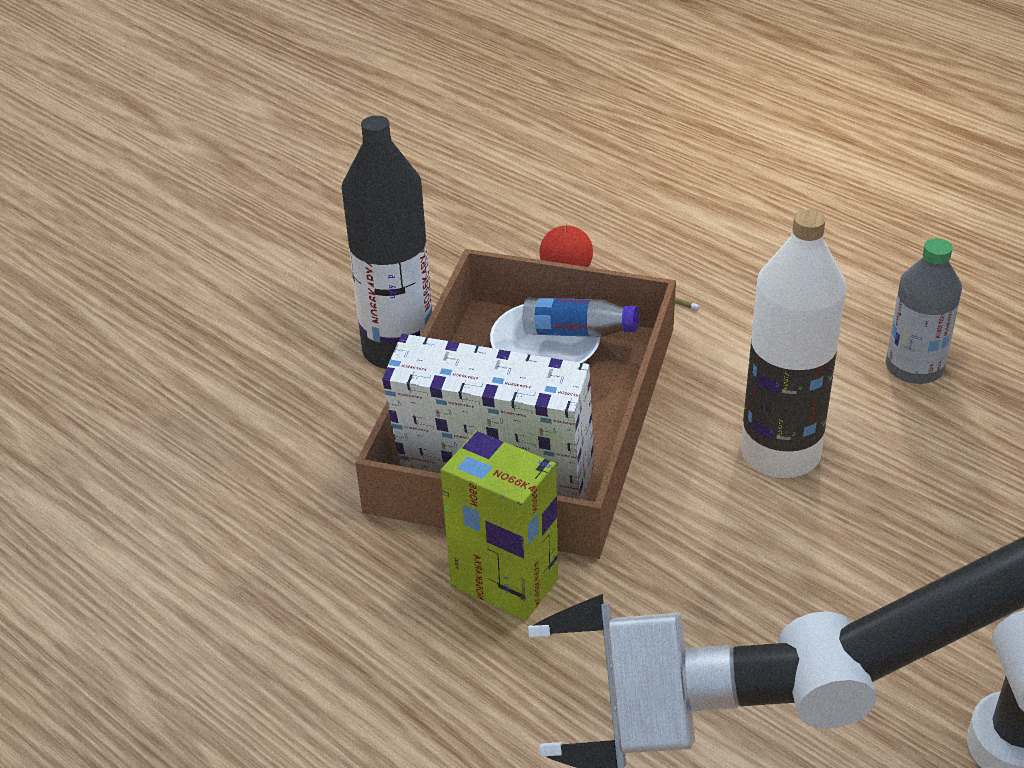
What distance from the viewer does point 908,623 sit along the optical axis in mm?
1156

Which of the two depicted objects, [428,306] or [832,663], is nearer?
[832,663]

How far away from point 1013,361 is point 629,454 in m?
0.485

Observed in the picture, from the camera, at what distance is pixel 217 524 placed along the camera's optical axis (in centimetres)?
159.4

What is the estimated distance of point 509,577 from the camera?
1.455 meters

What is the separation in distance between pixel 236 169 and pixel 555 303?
603 mm

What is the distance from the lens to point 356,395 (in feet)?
5.711

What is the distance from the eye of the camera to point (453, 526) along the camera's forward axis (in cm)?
145.4

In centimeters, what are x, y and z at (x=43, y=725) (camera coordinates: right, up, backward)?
(-44.0, -32.0, -140.9)

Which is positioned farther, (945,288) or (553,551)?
(945,288)

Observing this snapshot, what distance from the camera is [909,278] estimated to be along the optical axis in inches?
65.44

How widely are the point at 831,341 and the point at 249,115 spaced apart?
1.054 meters

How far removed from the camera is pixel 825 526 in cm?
156.6

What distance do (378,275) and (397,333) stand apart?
86 mm

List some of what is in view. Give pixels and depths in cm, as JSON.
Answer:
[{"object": "box", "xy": [501, 523], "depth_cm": 140.8}]

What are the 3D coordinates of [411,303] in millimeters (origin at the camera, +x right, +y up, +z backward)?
(-115, 92, -1715)

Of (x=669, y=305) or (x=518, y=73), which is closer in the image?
(x=669, y=305)

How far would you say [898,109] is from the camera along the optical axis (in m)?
2.166
